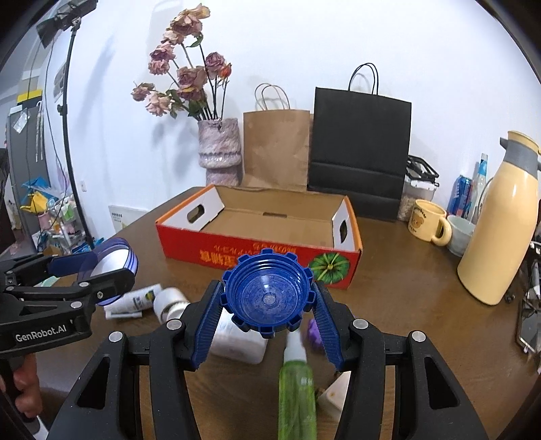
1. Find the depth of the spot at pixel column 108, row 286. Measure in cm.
around 10.4 cm
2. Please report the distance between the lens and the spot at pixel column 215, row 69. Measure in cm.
around 37.1 cm
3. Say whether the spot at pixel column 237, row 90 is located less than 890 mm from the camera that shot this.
yes
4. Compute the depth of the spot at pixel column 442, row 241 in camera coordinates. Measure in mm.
around 348 mm
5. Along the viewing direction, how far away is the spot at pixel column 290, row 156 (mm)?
around 542 mm
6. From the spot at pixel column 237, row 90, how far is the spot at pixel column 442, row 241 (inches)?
around 28.0 in
